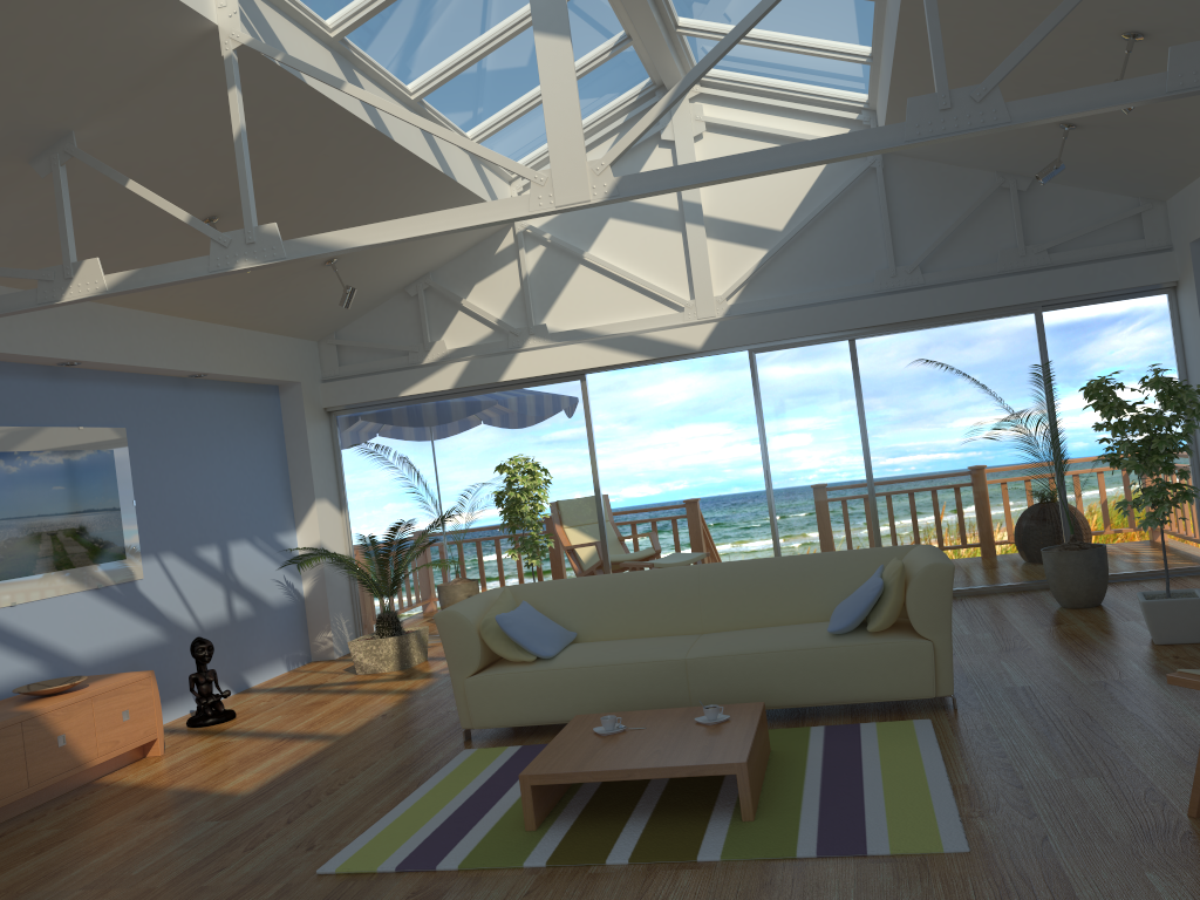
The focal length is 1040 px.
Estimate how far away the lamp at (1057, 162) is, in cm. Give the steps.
Edges: (1072, 123), (1042, 185)
True span ≈ 40.4 cm
Span in the image = √((1072 - 1042)² + (185 - 123)²) = 69 px
Depth = focal length × true span / span in the image = 1040 × 40.4 / 69 = 608.9 cm
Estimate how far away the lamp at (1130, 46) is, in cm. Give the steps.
Edges: (1135, 31), (1123, 112)
True span ≈ 37.3 cm
Span in the image = √((1135 - 1123)² + (112 - 31)²) = 82 px
Depth = focal length × true span / span in the image = 1040 × 37.3 / 82 = 473.1 cm
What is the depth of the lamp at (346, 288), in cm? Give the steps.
Edges: (331, 258), (350, 308)
True span ≈ 36.5 cm
Span in the image = √((350 - 331)² + (308 - 258)²) = 53 px
Depth = focal length × true span / span in the image = 1040 × 36.5 / 53 = 716.2 cm
